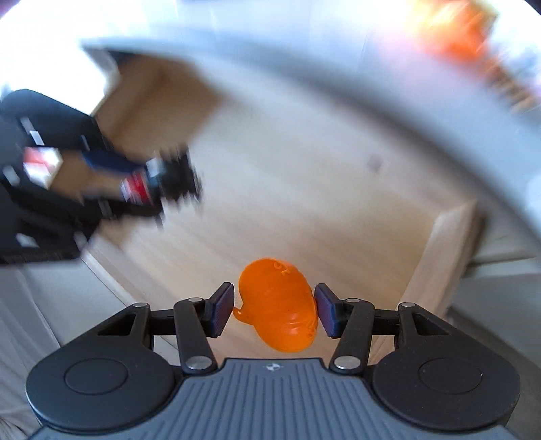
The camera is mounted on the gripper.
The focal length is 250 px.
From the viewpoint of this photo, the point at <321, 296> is 4.6 inches away.
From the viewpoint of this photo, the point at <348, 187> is 9.9 inches away.
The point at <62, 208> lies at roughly 3.9 inches from the camera.
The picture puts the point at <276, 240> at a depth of 10.0 inches.
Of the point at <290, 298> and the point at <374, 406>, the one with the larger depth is the point at <290, 298>.
